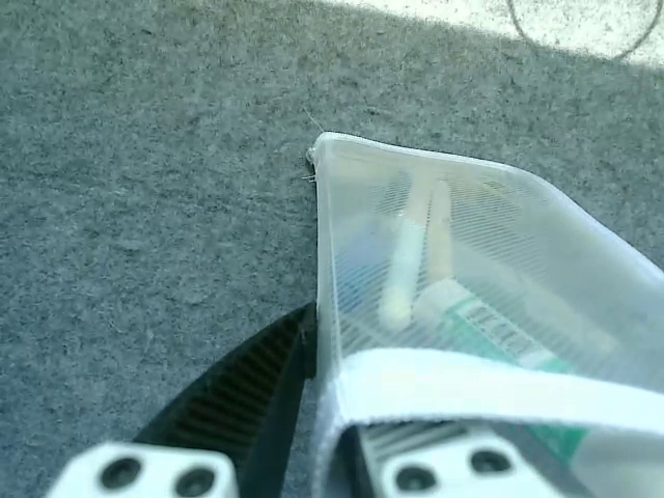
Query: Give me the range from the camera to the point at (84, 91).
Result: 266 millimetres
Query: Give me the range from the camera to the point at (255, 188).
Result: 272 millimetres
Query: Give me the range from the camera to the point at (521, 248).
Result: 230 millimetres
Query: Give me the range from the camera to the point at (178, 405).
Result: 94 millimetres
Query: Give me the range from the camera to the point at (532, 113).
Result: 279 millimetres
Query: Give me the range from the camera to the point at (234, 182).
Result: 272 millimetres
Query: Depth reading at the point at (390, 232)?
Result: 216 millimetres
